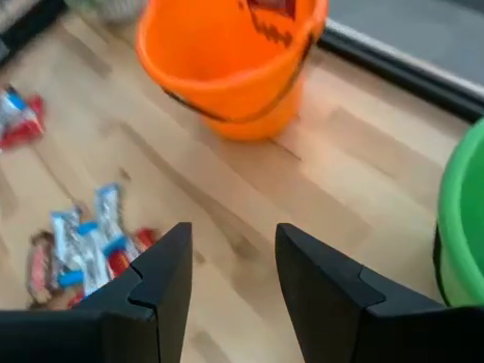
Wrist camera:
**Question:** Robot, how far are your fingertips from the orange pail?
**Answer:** roughly 34cm

